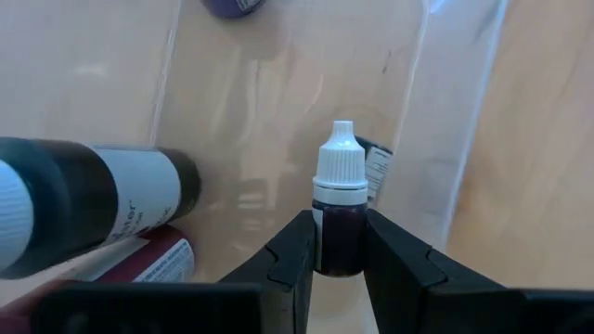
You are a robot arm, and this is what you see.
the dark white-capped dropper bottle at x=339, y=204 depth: 0.094 meters
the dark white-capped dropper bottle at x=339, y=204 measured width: 0.017 meters
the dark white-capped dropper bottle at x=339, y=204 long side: 0.051 meters
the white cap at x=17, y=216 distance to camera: 0.063 meters
